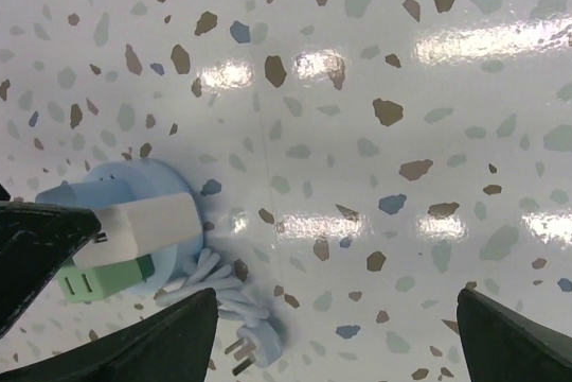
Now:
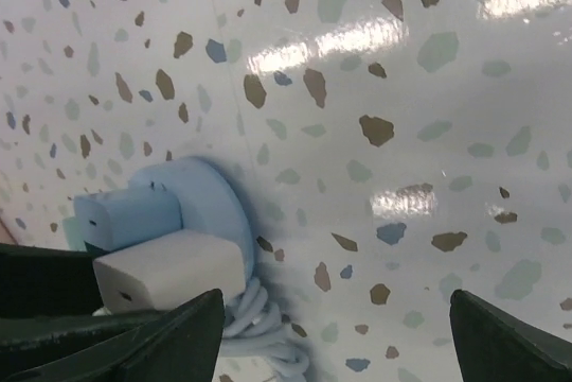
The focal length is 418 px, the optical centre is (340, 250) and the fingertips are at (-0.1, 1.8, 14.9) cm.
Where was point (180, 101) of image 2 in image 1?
[195, 76]
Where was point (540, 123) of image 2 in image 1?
[524, 112]
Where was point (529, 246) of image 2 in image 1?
[509, 214]
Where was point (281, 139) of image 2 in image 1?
[295, 116]
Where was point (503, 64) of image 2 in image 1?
[498, 63]
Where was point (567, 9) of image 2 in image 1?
[548, 24]
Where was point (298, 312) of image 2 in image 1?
[292, 282]
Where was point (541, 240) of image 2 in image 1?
[519, 208]
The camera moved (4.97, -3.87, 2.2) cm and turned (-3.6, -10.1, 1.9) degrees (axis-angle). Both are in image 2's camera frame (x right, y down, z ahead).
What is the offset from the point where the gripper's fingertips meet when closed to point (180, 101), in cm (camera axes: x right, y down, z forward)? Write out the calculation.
Match in image 1: (195, 76)
Lens distortion: small
Without the rotation = (195, 76) rotated by (3.6, 10.1, -1.9) degrees = (265, 57)
Shift in x = 265 − 180 = 85 px
Pixels from centre = 265 − 340 = -75 px
Depth = (focal length × move right − pixels from centre × move ahead) ÷ shift = (418 × 4.97 − (-75) × 2.2) ÷ 85 = (2077.46 − (-165)) ÷ 85 = 2242.46 ÷ 85 = 26.4 cm
Right of the camera = (x − centre x) × depth ÷ focal length = (180 − 340) × 26.4 ÷ 418 = -10.1 cm
Down from the camera = (y − centre y) × depth ÷ focal length = (101 − 250) × 26.4 ÷ 418 = -9.4 cm
From the fingertips = (right, down, depth) − fingertips = (-10.1, -9.4, 26.4) − (-0.1, 1.8, 14.9) = (-10.0, -11.2, 11.5) cm
Between the fingers? no
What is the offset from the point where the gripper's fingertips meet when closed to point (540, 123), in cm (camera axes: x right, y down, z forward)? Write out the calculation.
Match in image 1: (524, 112)
Lens distortion: small
Without the rotation = (524, 112) rotated by (3.6, 10.1, -1.9) degrees = (621, 58)
Shift in x = 621 − 540 = 81 px
Pixels from centre = 621 − 340 = 281 px
Depth = (focal length × move right − pixels from centre × move ahead) ÷ shift = (418 × 4.97 − 281 × 2.2) ÷ 81 = (2077.46 − 618.2) ÷ 81 = 1459.26 ÷ 81 = 18.0 cm
Right of the camera = (x − centre x) × depth ÷ focal length = (540 − 340) × 18.0 ÷ 418 = 8.6 cm
Down from the camera = (y − centre y) × depth ÷ focal length = (123 − 250) × 18.0 ÷ 418 = -5.5 cm
From the fingertips = (right, down, depth) − fingertips = (8.6, -5.5, 18.0) − (-0.1, 1.8, 14.9) = (8.7, -7.3, 3.1) cm
Between the fingers? no
